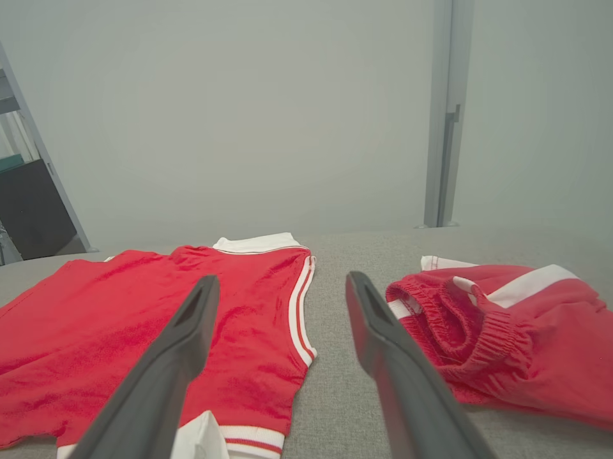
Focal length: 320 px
Which has the lower depth value, the spot at (300, 384) or the spot at (183, 80)? the spot at (300, 384)
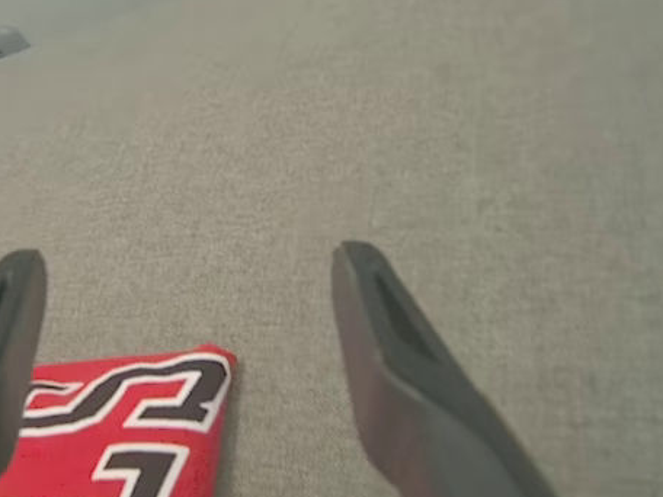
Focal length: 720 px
Which has the lower depth value, the spot at (639, 380) or the spot at (515, 247)? the spot at (639, 380)
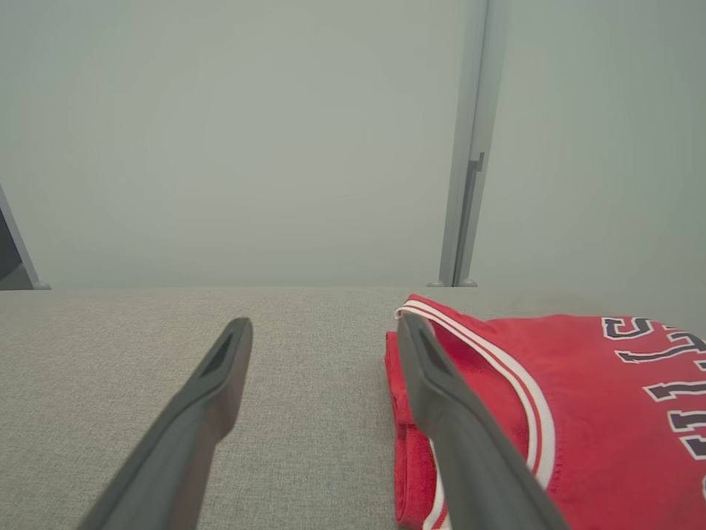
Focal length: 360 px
Which has the lower depth value, the spot at (589, 495) or the spot at (572, 204)? the spot at (589, 495)
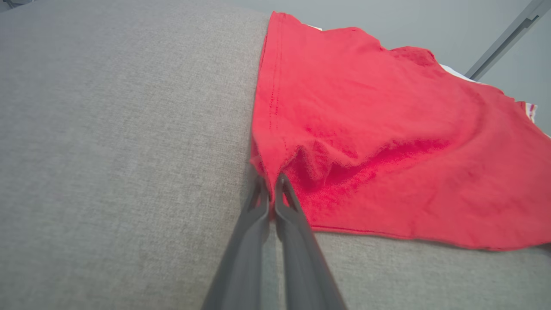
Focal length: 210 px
Which has the lower depth value, the spot at (93, 21) or the spot at (471, 276)? the spot at (471, 276)
